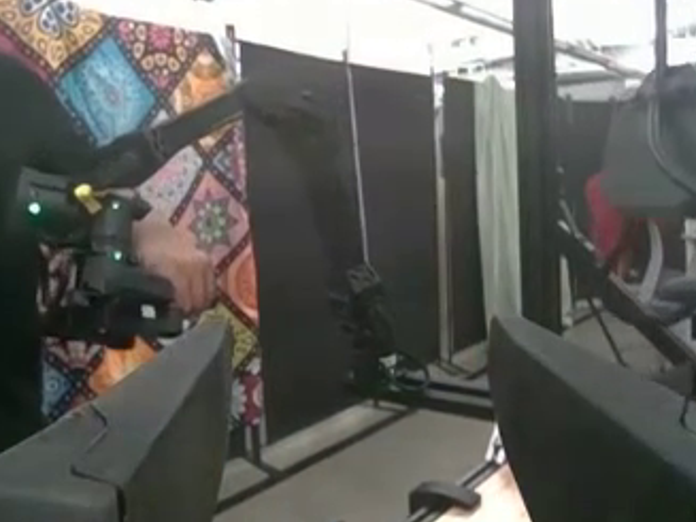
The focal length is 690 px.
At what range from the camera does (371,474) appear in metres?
2.815

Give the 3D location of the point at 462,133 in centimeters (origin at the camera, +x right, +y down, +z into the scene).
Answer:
(60.4, -68.1, 370.2)

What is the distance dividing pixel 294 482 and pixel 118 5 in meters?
1.876

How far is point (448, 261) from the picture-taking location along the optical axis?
12.072ft

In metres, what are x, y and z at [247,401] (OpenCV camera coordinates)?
(-0.414, 0.573, 2.857)

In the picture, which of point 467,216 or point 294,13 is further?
point 467,216

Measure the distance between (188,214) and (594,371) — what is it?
2.526m

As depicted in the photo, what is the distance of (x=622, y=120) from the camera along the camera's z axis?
14.67 inches

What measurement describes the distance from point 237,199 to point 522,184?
2.074 metres

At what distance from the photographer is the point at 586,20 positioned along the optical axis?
13.133 feet

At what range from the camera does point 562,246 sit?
77.8 cm

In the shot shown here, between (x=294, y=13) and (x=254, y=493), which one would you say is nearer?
(x=254, y=493)

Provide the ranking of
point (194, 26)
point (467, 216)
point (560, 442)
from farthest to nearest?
point (467, 216) > point (194, 26) > point (560, 442)

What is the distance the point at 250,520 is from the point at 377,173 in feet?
5.728

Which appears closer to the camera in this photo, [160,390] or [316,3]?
[160,390]

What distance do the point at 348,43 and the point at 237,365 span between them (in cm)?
165.3

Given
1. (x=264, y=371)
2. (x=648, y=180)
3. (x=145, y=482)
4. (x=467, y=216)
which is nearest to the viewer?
(x=145, y=482)

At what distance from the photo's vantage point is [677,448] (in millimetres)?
68

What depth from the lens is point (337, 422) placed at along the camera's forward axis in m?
3.333

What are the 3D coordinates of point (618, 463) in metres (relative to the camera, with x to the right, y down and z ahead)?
(0.028, 0.021, 0.075)

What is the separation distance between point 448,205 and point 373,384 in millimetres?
2796

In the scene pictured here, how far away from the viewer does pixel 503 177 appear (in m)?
3.859

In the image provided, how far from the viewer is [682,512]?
6.5 cm
